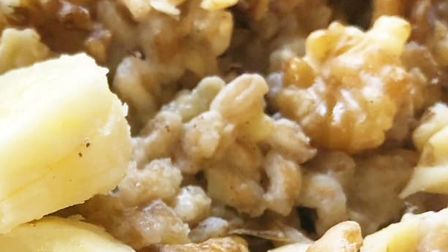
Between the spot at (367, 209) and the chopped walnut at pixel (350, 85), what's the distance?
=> About 0.014 metres.
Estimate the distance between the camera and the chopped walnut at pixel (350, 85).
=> I'd estimate 0.176 metres.
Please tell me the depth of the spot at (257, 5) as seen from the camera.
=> It's 0.182 metres away.
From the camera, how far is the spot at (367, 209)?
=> The depth is 0.179 metres.
